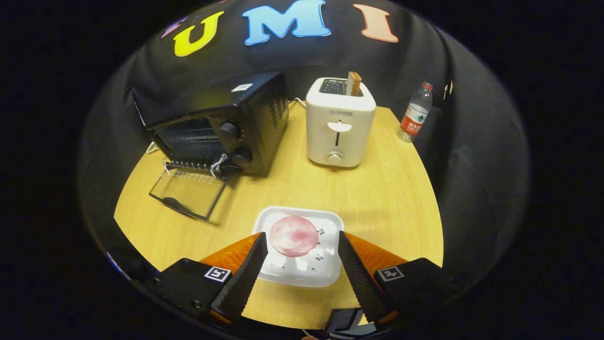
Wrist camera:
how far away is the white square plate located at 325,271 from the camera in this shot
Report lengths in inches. Around 7.1in
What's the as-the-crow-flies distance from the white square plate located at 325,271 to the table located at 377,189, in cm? Around 21.4cm
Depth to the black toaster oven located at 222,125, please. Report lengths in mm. Around 206mm
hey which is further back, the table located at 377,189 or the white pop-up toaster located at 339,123 The table
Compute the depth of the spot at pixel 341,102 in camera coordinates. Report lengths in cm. Around 21.9cm
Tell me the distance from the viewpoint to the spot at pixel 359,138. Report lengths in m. Around 0.265m
